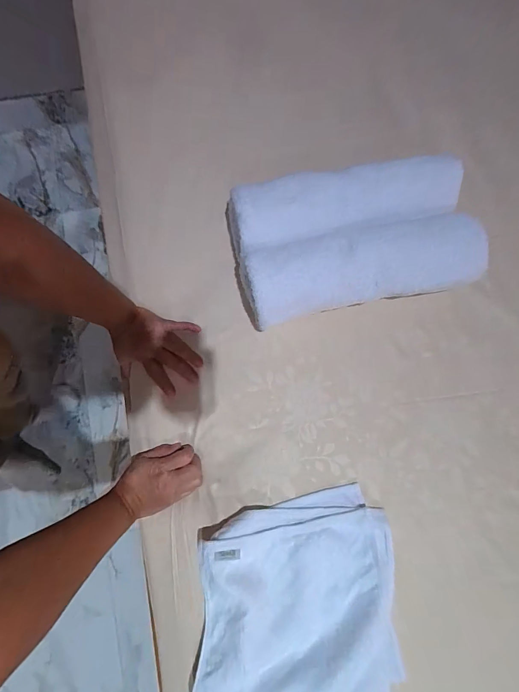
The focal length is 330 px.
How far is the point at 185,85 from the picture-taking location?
0.81 metres

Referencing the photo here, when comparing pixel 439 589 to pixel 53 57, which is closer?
pixel 439 589

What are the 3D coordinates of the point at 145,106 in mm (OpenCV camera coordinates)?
(-311, -650, 900)

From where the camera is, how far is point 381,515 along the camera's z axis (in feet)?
1.48

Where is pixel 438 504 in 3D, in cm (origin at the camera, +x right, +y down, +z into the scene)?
(25.5, 22.5, 47.1)

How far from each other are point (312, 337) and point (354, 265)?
0.12m

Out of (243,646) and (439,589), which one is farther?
(439,589)

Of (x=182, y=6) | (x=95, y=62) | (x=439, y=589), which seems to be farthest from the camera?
(x=95, y=62)

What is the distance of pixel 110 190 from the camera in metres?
1.23

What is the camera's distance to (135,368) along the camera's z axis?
538mm

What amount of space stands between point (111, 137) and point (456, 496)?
129.4 cm

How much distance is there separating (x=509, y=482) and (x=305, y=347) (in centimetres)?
35.2

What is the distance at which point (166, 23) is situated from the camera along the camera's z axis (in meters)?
0.66

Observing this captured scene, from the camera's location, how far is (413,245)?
1.470ft

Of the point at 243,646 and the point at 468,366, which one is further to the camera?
the point at 468,366

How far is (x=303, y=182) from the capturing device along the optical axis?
17.94 inches

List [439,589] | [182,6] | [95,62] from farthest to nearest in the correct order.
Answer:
[95,62] > [182,6] > [439,589]

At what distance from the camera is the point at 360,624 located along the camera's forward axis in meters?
0.41

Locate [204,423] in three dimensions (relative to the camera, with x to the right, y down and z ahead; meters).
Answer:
(-0.082, 0.117, 0.497)

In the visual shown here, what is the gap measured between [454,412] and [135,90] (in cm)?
105.0

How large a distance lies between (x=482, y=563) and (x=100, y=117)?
138.7 centimetres

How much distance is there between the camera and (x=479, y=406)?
1.654ft

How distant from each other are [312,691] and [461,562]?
0.846 feet
